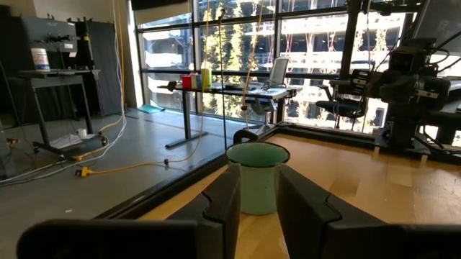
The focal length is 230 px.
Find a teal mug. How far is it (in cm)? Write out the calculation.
Position in the image: (256, 155)
Endpoints: (258, 142), (258, 214)
Apparent size = 214 - 142 = 72 px
Physical size: about 13.3 cm
Distance from the camera = focal length * physical size / apparent size = 230 * 13.3 / 72 = 42.5 cm
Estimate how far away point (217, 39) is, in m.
3.705
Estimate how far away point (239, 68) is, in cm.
358.9
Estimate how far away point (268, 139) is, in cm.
77.2
